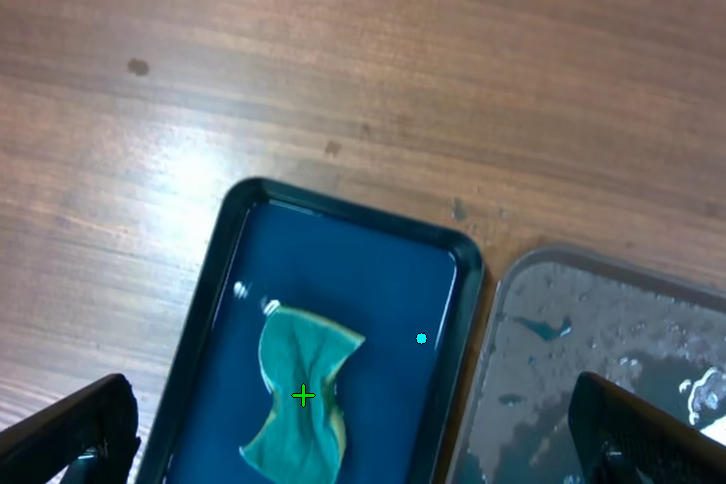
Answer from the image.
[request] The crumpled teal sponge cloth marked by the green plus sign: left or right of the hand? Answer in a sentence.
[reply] The crumpled teal sponge cloth marked by the green plus sign is positioned to the gripper's left.
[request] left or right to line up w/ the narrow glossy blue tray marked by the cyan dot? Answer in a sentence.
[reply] Measured against the claw, the narrow glossy blue tray marked by the cyan dot lies right.
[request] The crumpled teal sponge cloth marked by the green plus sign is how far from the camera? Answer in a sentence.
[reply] The crumpled teal sponge cloth marked by the green plus sign lies at roughly 29.7 cm from the camera.
